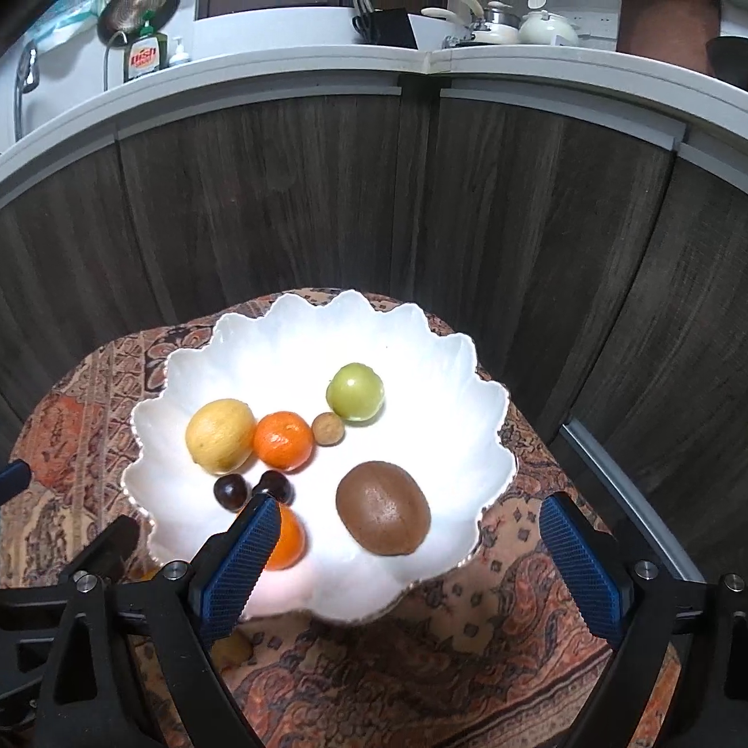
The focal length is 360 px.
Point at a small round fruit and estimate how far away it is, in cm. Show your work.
Position in the image: (354, 396)
Edge pixels: (338, 415), (373, 371)
Apparent size = √((373 − 338)² + (415 − 371)²) = 56 px
True size ≈ 4.5 cm
Distance = focal length × true size / apparent size = 360 × 4.5 / 56 = 28.9 cm
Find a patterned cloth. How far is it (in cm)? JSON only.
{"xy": [489, 655], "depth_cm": 18.2}
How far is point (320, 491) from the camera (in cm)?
25.7
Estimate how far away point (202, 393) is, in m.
0.273
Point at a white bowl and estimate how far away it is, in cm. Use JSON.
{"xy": [438, 424], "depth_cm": 28.6}
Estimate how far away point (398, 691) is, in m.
0.165
